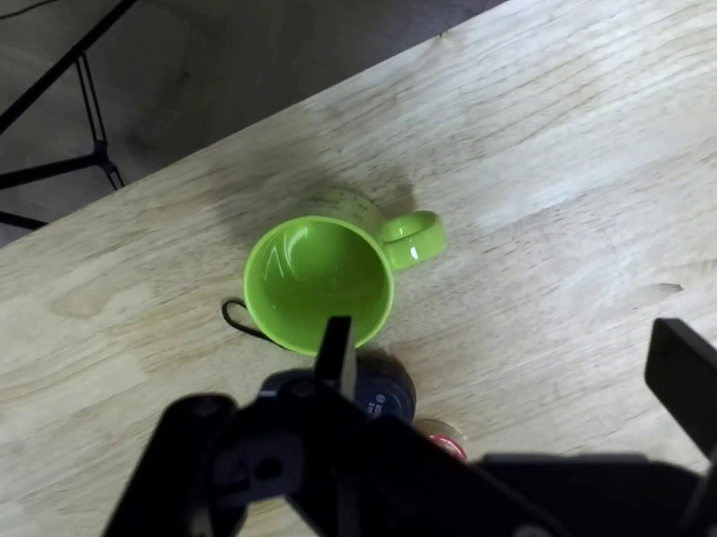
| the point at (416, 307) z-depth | 0.415 m |
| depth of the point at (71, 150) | 1.102 m |
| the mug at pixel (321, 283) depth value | 0.403 m |
